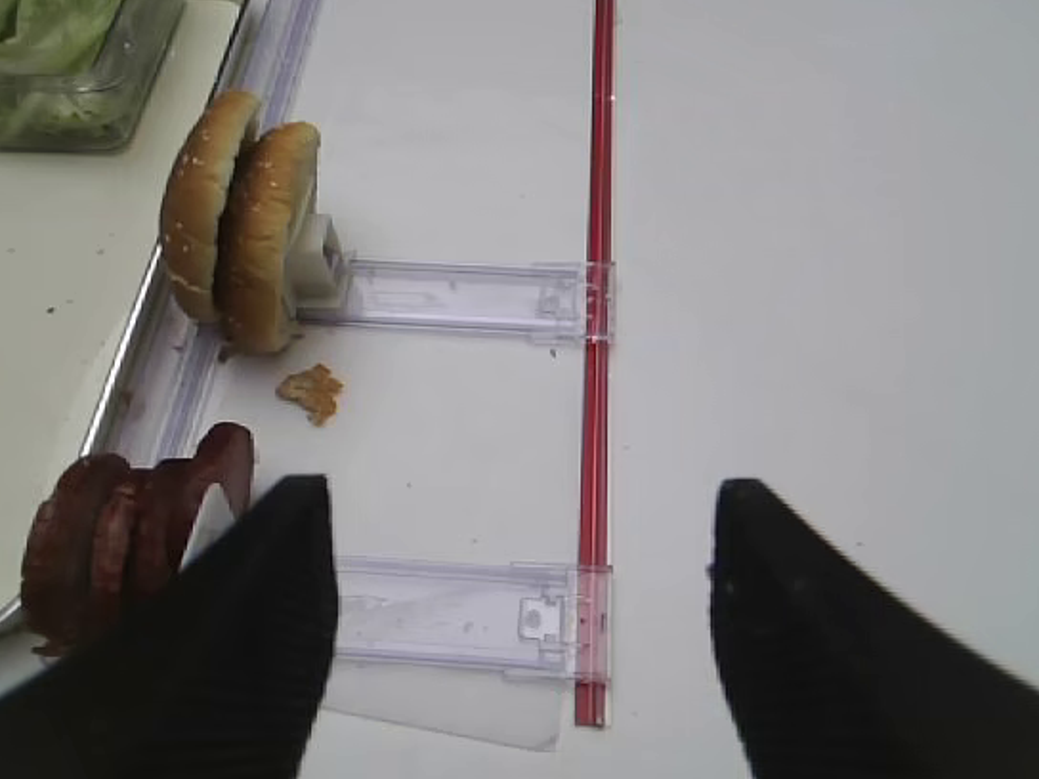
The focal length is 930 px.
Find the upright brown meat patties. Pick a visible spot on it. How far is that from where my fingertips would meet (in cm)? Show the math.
Where the fingertips would meet: pixel (523, 549), depth ≈ 11.9 cm
Upright brown meat patties: pixel (125, 524), depth ≈ 28.5 cm
Ahead = object depth - fingertip depth = 28.5 - 11.9 = 16.6 cm
Right of the fingertips ≈ -12.1 cm
Down from the fingertips ≈ 3.8 cm
Total distance = sqrt(ahead^2 + right^2 + down^2) = sqrt(16.6^2 + (-12.1)^2 + 3.8^2) = 20.9 cm
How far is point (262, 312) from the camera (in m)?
0.346
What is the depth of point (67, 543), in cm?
27.4
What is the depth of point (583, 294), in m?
0.404
